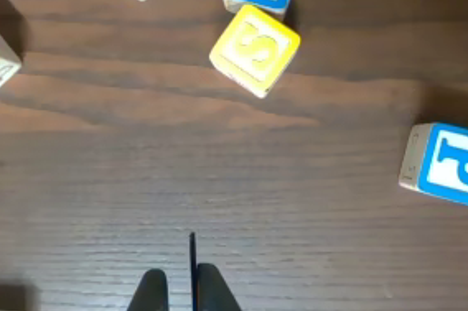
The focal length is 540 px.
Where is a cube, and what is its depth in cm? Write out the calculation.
Pixel: (457, 155)
Endpoints: (445, 198), (462, 129)
Apparent span = √((462 − 445)² + (198 − 129)²) = 71 px
True span ≈ 2.9 cm
Depth = focal length × true span ÷ apparent span = 540 × 2.9 ÷ 71 = 22.1 cm
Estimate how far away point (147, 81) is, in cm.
27.0
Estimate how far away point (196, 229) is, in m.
0.26
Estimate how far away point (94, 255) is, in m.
0.27
